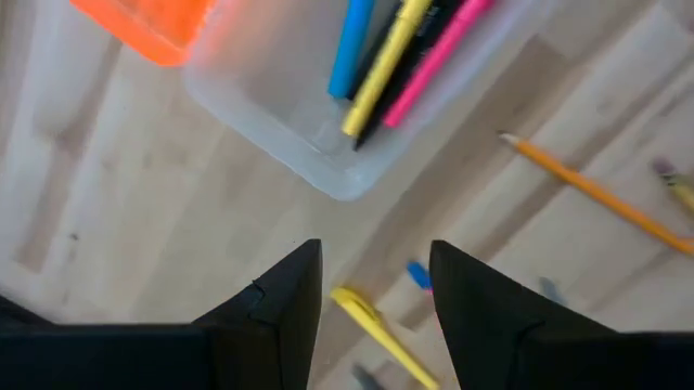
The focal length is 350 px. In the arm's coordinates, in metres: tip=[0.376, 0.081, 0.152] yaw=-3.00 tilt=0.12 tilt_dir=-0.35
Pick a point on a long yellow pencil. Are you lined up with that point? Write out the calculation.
Long yellow pencil: at (591, 189)
Going straight down, the gripper lands at: (385, 165)
Offset right in the picture ~ 0.140 m
Offset up in the picture ~ -0.014 m
Picture right, in the arm's axes = (cos(yaw), sin(yaw)) = (cos(-3.00), sin(-3.00)) = (-0.990, -0.141)
Picture up, in the arm's axes = (-sin(yaw), cos(yaw)) = (0.141, -0.990)
Move = offset right * picture right + offset up * picture up = 0.140 * (-0.990, -0.141) + (-0.014) * (0.141, -0.990) = (-0.141, -0.006) m
New position = tip + move = (0.376, 0.081) + (-0.141, -0.006) = (0.235, 0.075) m
Distance to move = sqrt((-0.141)**2 + (-0.006)**2) = 0.141 m
Lined up (within 0.02 m)? 0.141 >= 0.02, so no
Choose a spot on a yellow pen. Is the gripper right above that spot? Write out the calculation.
Yellow pen: at (376, 86)
Going straight down, the gripper lands at: (385, 165)
Offset right in the picture ~ -0.007 m
Offset up in the picture ~ 0.053 m
Picture right, in the arm's axes = (cos(yaw), sin(yaw)) = (cos(-3.00), sin(-3.00)) = (-0.990, -0.141)
Picture up, in the arm's axes = (-sin(yaw), cos(yaw)) = (0.141, -0.990)
Move = offset right * picture right + offset up * picture up = -0.007 * (-0.990, -0.141) + 0.053 * (0.141, -0.990) = (0.014, -0.051) m
New position = tip + move = (0.376, 0.081) + (0.014, -0.051) = (0.390, 0.030) m
Distance to move = sqrt(0.014**2 + (-0.051)**2) = 0.053 m
Lined up (within 0.02 m)? 0.053 >= 0.02, so no
